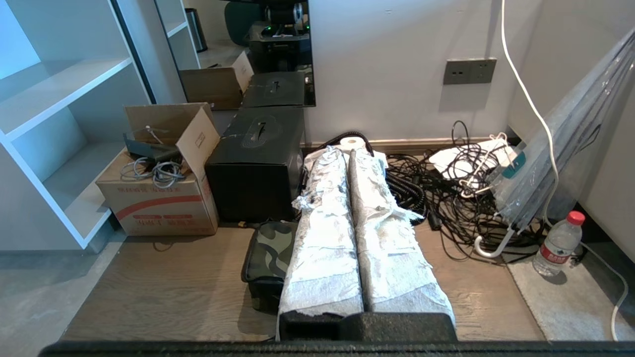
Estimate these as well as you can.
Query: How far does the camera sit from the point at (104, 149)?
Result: 128.2 cm
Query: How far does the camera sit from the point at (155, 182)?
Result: 90.6 cm
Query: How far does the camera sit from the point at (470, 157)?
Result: 119.3 cm
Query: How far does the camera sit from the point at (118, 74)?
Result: 116.0 cm
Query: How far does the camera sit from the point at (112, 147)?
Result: 129.1 cm
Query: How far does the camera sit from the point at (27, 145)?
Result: 108.0 cm
